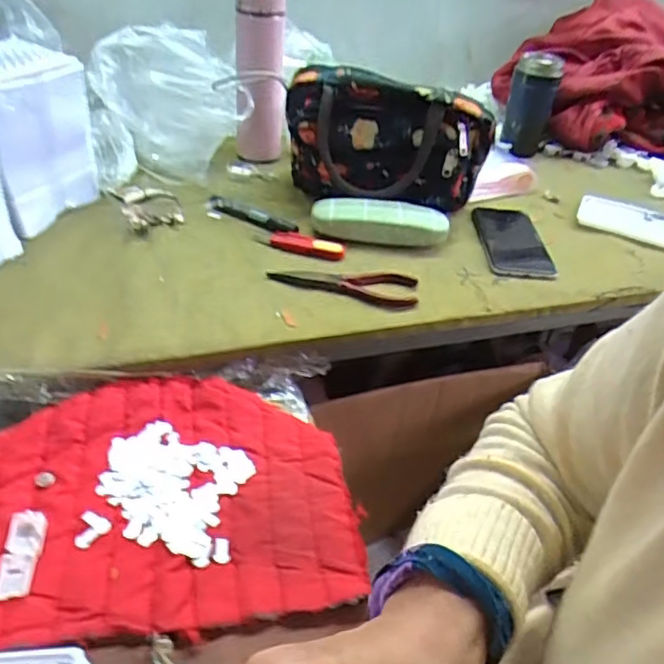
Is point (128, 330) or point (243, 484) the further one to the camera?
point (128, 330)

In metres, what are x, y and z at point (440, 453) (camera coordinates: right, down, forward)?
(0.195, 0.219, 1.055)

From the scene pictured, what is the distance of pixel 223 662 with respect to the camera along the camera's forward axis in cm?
34.7

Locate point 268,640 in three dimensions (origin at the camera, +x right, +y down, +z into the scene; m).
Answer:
(-0.040, 0.192, 0.364)

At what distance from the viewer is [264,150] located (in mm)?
933

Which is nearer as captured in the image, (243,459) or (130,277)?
(243,459)

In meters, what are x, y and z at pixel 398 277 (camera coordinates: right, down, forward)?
(0.071, -0.059, 0.623)

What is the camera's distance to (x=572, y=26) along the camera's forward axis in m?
1.128

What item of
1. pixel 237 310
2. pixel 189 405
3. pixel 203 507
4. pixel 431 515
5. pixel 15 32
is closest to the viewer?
pixel 431 515

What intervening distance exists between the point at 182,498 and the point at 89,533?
2.56 inches

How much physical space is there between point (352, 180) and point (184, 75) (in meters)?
0.285

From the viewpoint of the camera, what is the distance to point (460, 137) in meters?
0.698

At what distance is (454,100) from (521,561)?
1.767 ft

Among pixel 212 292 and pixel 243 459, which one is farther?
pixel 212 292

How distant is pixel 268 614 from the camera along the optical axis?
14.53 inches

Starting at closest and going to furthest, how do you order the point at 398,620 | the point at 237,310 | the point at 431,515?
1. the point at 398,620
2. the point at 431,515
3. the point at 237,310

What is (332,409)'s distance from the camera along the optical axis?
0.833 metres

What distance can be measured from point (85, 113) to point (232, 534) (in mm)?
564

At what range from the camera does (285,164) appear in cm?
86.9

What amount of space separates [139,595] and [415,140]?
570mm

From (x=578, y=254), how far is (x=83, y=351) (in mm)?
573

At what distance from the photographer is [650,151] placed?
1029 millimetres

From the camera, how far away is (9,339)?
19.53 inches
